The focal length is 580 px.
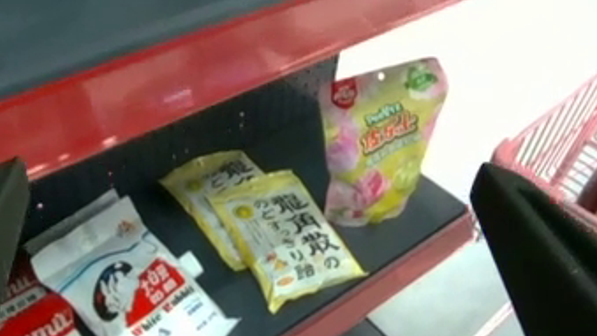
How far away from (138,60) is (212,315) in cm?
38.9

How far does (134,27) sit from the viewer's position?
0.291 m

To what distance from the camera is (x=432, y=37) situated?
2.327 meters

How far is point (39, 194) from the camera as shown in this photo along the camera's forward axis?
648mm

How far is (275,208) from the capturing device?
0.719m

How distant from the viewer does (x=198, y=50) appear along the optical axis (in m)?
0.300

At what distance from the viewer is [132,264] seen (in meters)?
0.608

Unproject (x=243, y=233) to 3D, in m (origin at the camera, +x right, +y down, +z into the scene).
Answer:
(-0.067, 0.080, 0.684)

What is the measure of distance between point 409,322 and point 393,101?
2.174 feet

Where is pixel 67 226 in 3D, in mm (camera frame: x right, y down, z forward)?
(-274, 70, 649)

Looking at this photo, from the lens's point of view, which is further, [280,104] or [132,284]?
[280,104]

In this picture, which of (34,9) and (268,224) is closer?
(34,9)

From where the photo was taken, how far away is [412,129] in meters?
0.715

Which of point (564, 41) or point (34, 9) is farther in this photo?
point (564, 41)

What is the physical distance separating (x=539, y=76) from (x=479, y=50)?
0.763 ft

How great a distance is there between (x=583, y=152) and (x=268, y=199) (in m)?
0.406

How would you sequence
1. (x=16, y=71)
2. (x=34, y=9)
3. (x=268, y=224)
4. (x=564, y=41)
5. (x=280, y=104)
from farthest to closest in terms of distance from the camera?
(x=564, y=41)
(x=280, y=104)
(x=268, y=224)
(x=34, y=9)
(x=16, y=71)

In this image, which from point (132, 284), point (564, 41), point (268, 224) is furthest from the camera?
point (564, 41)

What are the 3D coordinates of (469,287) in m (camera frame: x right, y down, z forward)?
(0.362, 0.264, 1.298)

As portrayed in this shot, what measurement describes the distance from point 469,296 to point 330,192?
2.255ft

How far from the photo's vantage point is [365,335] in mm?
1011

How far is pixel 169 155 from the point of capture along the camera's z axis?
756 mm

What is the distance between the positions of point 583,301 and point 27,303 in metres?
0.583
